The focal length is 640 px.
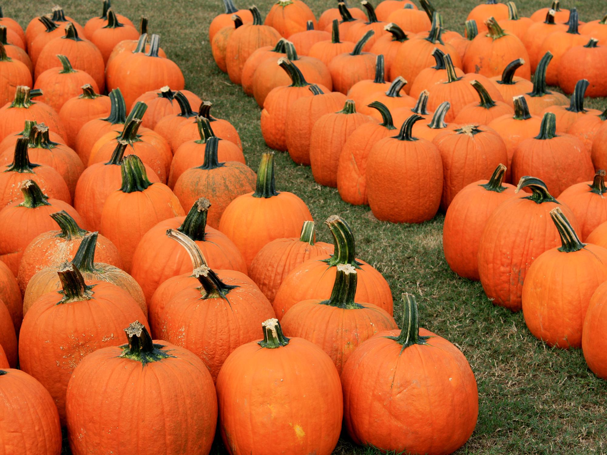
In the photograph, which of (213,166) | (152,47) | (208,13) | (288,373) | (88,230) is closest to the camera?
(288,373)

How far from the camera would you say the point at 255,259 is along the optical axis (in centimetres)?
408

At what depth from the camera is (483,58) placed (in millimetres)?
8148

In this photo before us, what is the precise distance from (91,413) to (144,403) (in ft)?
0.74

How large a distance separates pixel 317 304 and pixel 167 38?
345 inches

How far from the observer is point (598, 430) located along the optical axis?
3209 millimetres

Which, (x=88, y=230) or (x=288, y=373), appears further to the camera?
(x=88, y=230)

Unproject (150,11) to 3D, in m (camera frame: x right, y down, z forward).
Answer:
(-2.88, -4.06, 12.10)

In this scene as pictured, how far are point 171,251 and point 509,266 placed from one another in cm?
215

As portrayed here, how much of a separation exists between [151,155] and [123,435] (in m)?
3.23

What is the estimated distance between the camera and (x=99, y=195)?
4832 mm

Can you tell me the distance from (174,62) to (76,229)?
17.3 ft

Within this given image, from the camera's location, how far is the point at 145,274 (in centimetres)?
392

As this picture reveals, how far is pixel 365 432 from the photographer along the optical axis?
9.69ft

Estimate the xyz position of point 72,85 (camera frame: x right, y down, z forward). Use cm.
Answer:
(-258, -158, 718)

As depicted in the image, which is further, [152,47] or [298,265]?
[152,47]

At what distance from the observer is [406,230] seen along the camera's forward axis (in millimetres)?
5488

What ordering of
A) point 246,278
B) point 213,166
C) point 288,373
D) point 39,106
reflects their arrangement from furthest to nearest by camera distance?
point 39,106
point 213,166
point 246,278
point 288,373

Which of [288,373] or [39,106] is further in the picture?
[39,106]

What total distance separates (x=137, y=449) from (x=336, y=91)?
18.6 ft

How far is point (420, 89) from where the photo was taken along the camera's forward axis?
7.25 m

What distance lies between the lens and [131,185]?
175 inches

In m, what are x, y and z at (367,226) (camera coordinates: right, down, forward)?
(0.56, -0.01, 5.60)
